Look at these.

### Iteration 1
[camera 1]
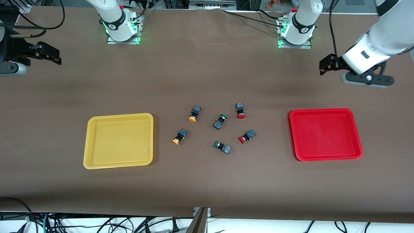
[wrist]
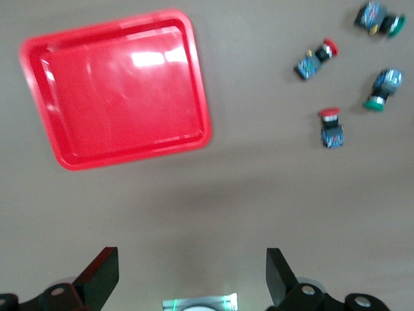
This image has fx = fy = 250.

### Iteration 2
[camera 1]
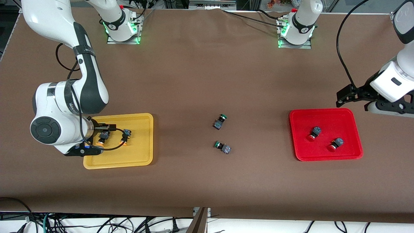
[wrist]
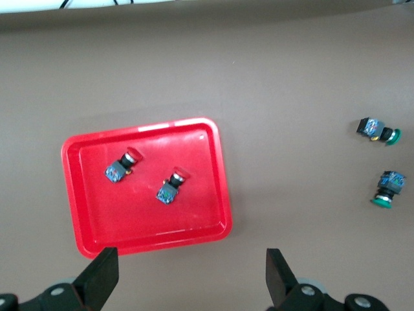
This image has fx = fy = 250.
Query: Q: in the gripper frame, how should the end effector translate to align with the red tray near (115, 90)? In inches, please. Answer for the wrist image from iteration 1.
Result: left by 7.2 / up by 6.7
